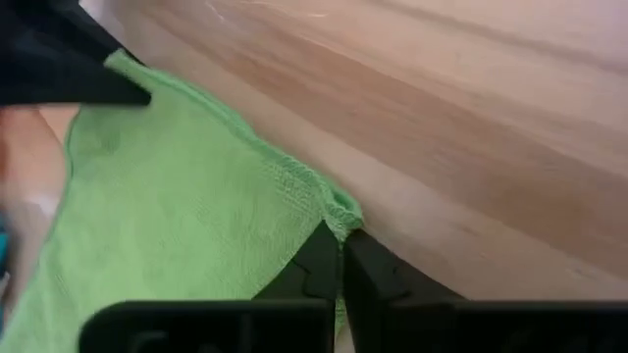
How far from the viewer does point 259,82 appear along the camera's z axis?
0.469 feet

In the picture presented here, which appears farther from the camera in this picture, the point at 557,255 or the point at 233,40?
the point at 233,40

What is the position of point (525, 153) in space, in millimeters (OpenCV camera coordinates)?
(59, -7, 88)

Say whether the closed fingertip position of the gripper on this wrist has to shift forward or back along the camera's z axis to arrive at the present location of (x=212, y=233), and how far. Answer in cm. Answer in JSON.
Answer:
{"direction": "forward", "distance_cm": 3.1}

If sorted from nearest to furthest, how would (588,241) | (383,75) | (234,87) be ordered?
(588,241) → (383,75) → (234,87)

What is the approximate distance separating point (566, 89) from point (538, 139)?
0.015m

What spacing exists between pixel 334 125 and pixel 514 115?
0.059 meters

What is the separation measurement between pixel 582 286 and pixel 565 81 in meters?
0.054

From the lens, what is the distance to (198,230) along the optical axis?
0.144m

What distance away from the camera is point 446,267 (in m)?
0.096

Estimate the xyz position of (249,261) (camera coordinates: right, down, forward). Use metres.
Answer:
(-0.026, 0.034, 0.128)

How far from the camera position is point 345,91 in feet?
0.394

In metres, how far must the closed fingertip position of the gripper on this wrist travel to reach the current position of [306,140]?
0.040

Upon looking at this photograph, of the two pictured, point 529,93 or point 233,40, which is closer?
point 529,93

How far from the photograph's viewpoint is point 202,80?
0.532 feet

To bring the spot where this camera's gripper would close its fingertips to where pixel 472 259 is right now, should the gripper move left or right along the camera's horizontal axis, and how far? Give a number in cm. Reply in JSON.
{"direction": "right", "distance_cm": 3.6}

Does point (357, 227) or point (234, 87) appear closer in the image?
point (357, 227)

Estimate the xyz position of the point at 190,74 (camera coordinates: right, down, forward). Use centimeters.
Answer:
(-6.5, -5.5, 16.8)

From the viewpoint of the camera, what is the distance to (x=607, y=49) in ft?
0.266

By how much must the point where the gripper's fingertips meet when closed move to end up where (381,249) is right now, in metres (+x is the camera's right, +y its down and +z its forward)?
(0.007, 0.000, -0.028)

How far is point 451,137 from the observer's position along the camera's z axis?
9.9 cm

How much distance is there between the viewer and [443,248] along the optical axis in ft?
0.319

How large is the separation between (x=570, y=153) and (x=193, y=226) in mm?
141

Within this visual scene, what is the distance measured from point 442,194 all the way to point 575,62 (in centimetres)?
4.9

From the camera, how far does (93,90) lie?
0.178 m

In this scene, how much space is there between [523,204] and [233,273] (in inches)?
4.18

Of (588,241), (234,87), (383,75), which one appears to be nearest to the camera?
(588,241)
